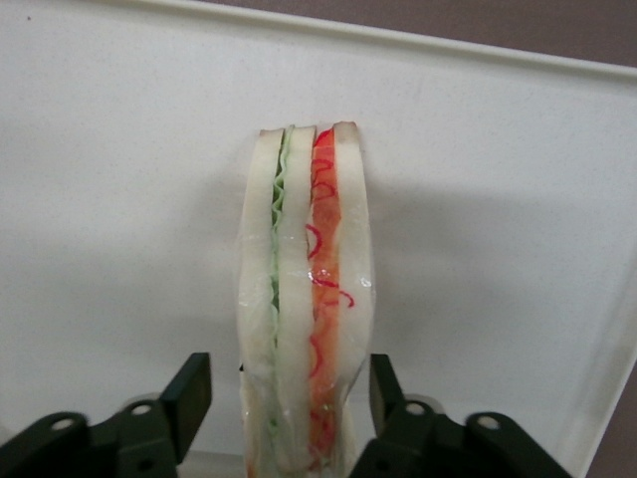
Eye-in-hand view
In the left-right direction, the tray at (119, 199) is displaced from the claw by 8.9 cm left.
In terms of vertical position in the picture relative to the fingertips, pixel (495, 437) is further down.
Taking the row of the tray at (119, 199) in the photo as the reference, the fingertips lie below it.
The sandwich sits 4.9 cm from the gripper's fingertips.
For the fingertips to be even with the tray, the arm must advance 4.3 cm.
